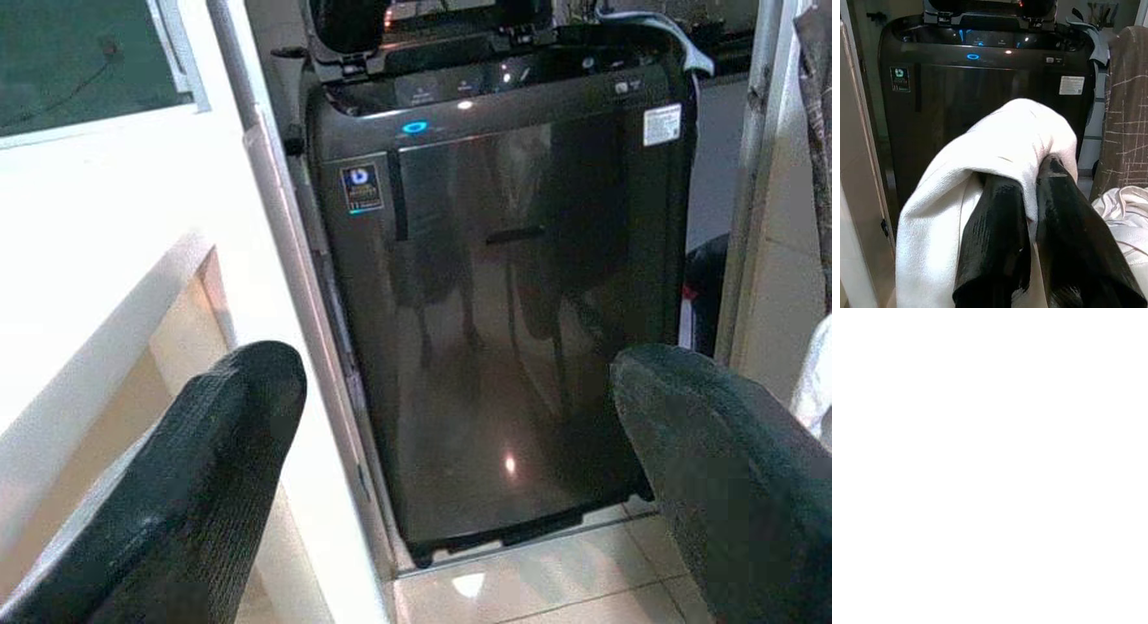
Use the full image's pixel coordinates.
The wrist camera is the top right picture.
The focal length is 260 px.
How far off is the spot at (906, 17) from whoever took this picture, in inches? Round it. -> 31 inches
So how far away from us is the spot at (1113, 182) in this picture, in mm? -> 408 millimetres
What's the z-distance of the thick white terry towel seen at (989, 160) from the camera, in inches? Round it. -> 3 inches
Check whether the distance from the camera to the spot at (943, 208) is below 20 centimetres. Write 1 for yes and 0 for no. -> 1
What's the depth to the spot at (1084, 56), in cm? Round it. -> 65 centimetres
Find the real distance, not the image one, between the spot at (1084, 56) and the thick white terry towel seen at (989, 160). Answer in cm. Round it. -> 67 centimetres
